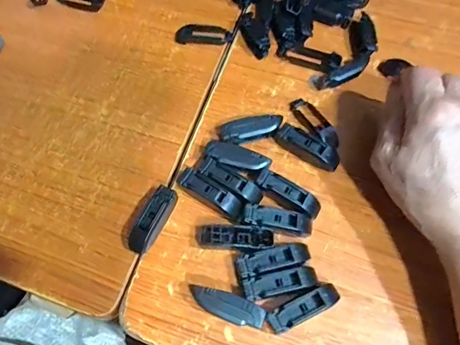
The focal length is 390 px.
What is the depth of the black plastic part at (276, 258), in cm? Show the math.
Edges: (235, 268), (308, 250)
Real size: about 5.7 cm
Apparent size = sqrt((308 - 235)^2 + (268 - 250)^2) = 75 px
Depth = focal length * real size / apparent size = 390 * 5.7 / 75 = 29.6 cm
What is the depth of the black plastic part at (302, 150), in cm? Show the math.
Edges: (278, 130), (338, 165)
Real size: about 5.9 cm
Apparent size = sqrt((338 - 278)^2 + (165 - 130)^2) = 69 px
Depth = focal length * real size / apparent size = 390 * 5.9 / 69 = 33.3 cm
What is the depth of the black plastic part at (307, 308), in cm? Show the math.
Edges: (270, 325), (336, 290)
Real size: about 5.4 cm
Apparent size = sqrt((336 - 270)^2 + (325 - 290)^2) = 75 px
Depth = focal length * real size / apparent size = 390 * 5.4 / 75 = 28.1 cm
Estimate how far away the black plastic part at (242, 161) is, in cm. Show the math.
Edges: (207, 144), (267, 169)
Real size: about 5.5 cm
Apparent size = sqrt((267 - 207)^2 + (169 - 144)^2) = 65 px
Depth = focal length * real size / apparent size = 390 * 5.5 / 65 = 33.0 cm
